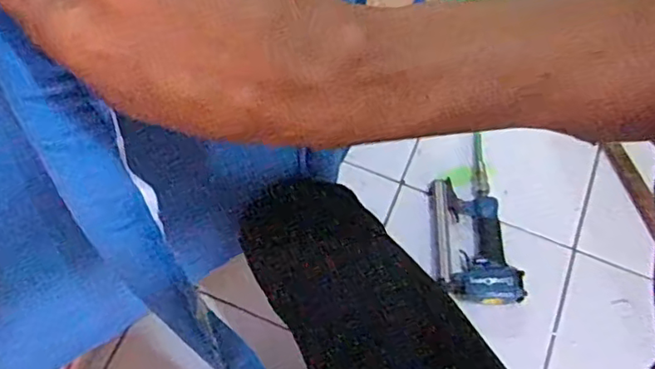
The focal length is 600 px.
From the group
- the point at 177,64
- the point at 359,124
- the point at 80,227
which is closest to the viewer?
the point at 177,64

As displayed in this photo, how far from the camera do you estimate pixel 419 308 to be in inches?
23.82

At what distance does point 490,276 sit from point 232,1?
763mm

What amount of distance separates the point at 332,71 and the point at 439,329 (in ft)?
1.422

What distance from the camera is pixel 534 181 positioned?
93.7 cm

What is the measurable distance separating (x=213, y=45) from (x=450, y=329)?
0.464 metres

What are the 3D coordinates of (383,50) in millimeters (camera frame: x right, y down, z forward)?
(21, -50, 224)

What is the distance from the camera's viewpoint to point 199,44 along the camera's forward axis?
19.9cm

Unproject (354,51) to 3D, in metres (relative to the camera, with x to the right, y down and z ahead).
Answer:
(0.010, -0.049, 0.220)

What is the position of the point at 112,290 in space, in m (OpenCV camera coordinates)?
(-0.113, 0.056, 0.315)

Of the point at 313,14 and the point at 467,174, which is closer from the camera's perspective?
the point at 313,14

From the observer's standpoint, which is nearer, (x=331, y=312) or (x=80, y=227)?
(x=80, y=227)

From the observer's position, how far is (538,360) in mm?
910

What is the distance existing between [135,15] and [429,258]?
2.583 ft

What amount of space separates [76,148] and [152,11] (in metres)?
0.099

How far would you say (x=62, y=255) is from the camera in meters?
0.288

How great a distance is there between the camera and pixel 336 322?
0.625 metres

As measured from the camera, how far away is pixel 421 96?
0.232m

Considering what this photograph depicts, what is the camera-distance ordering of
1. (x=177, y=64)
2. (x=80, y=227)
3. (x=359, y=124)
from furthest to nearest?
(x=80, y=227) > (x=359, y=124) > (x=177, y=64)

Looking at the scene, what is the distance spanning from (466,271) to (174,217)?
474 millimetres

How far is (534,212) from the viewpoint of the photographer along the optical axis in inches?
37.24

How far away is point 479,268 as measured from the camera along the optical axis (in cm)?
89.9
